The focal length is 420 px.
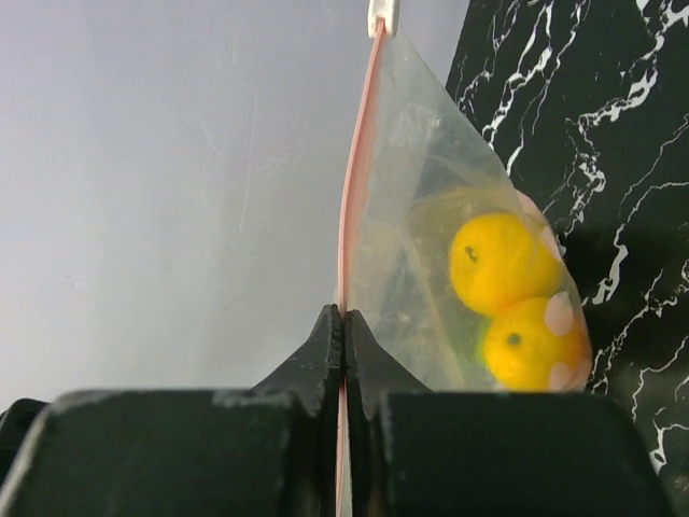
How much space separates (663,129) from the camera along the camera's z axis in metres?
0.30

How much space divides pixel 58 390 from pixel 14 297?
0.492 ft

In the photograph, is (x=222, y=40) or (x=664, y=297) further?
(x=222, y=40)

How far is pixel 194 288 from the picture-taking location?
1.906 ft

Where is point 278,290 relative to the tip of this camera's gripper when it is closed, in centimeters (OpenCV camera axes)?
(-10.4, 2.1, 48.5)

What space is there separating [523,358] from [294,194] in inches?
15.84

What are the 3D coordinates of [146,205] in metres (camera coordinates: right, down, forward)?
(-0.245, -0.070, 0.510)

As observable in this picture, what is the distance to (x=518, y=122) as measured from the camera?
0.42m

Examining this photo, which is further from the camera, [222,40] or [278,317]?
[278,317]

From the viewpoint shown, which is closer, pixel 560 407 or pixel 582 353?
pixel 560 407

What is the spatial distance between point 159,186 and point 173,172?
24 millimetres

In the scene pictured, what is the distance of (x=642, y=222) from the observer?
0.32 meters

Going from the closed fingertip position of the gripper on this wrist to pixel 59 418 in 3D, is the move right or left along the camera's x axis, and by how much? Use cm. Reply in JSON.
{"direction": "left", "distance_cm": 2.1}

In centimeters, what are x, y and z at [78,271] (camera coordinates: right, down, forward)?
(-33.2, 1.1, 51.2)

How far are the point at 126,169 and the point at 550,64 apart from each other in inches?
18.23

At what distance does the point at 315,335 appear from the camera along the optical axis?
11.5 cm

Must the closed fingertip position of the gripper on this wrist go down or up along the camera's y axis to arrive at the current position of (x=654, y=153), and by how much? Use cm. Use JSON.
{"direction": "up", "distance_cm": 10.1}

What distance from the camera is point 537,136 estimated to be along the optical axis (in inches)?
15.80

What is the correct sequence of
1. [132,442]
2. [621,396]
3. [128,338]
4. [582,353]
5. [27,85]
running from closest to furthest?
[132,442] → [582,353] → [621,396] → [27,85] → [128,338]

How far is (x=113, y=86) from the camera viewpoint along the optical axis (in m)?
0.45

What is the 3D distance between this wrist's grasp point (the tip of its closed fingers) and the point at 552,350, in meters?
0.16

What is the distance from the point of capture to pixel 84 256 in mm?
508

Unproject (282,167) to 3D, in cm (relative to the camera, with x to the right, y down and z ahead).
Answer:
(-8.7, -12.6, 55.5)

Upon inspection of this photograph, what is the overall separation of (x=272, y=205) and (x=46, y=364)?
363 millimetres

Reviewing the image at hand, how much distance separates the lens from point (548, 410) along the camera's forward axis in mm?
33

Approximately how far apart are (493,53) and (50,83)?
1.523ft

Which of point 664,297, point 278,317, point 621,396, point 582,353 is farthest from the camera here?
point 278,317
